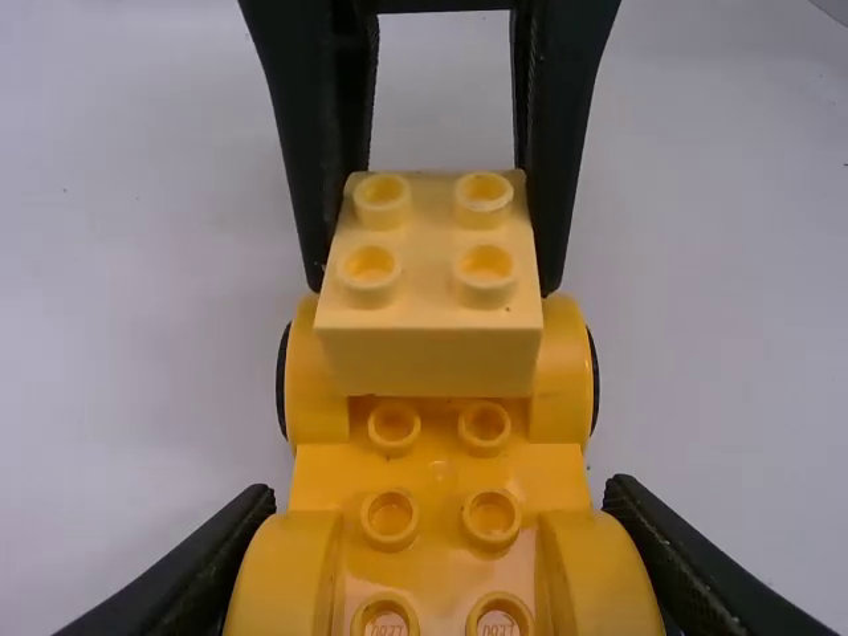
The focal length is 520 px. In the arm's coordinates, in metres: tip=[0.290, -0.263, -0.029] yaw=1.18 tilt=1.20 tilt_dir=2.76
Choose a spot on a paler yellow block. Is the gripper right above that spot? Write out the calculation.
Paler yellow block: pixel (432, 359)
Where the gripper would land: (438, 510)
Gap right in the image ~ 0.001 m
Gap up in the image ~ 0.009 m
Image right, in the arm's axes = (cos(yaw), sin(yaw)) = (cos(1.18), sin(1.18)) = (0.381, 0.925)
Image up, in the arm's axes = (-sin(yaw), cos(yaw)) = (-0.925, 0.381)
Move = gap right * image right + gap up * image up = 0.001 * (0.381, 0.925) + 0.009 * (-0.925, 0.381) = (-0.008, 0.004) m
Target = tip + move = (0.290, -0.263) + (-0.008, 0.004) = (0.282, -0.259) m
Length of the move = sqrt((-0.008)**2 + 0.004**2) = 0.009 m
Lined up (within 0.02 m)? 0.009 < 0.02, so yes
